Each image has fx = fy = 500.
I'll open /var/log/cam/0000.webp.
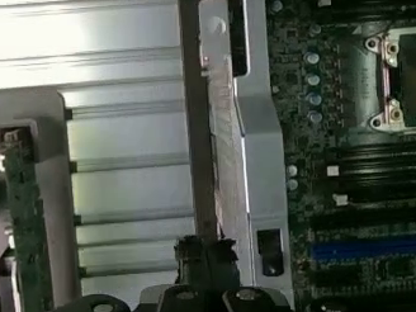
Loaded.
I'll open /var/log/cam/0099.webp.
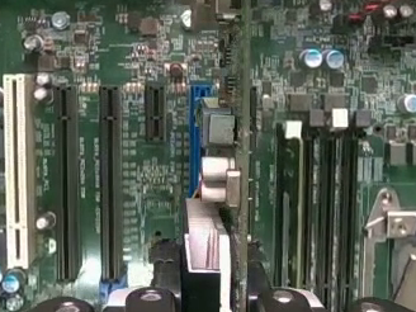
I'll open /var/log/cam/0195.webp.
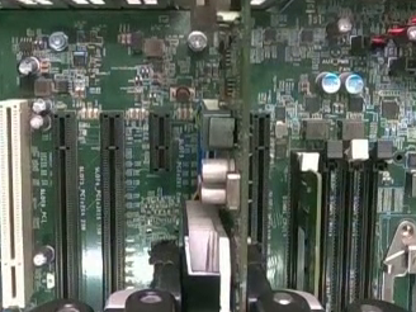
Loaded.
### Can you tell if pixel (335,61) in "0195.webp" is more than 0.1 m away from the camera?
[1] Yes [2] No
1

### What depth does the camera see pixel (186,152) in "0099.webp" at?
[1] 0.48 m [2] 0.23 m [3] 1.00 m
2

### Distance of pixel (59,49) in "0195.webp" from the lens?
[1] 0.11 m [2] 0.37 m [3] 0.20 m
3

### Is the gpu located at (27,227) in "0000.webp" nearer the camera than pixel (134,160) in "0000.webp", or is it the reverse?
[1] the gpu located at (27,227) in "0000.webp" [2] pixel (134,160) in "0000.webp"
1

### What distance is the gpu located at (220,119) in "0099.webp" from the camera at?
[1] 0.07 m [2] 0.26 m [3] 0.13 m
3

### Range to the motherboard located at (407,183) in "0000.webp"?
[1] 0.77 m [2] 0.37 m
2

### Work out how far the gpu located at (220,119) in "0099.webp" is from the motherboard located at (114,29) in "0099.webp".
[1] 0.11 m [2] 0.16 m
1

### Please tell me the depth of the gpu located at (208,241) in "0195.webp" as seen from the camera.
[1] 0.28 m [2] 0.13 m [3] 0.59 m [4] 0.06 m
2

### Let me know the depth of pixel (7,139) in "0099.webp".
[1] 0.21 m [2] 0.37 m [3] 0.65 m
1

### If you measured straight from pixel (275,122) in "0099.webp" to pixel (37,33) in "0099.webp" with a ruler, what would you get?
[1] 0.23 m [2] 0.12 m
2

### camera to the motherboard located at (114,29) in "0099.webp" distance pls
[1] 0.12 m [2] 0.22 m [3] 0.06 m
2

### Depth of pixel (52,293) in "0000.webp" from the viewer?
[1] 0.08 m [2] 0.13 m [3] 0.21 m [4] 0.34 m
4

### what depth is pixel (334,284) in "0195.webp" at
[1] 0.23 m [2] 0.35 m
1

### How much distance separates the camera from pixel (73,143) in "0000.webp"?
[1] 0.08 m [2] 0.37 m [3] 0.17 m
2

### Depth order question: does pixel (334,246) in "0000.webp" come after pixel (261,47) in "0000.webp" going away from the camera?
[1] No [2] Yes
2

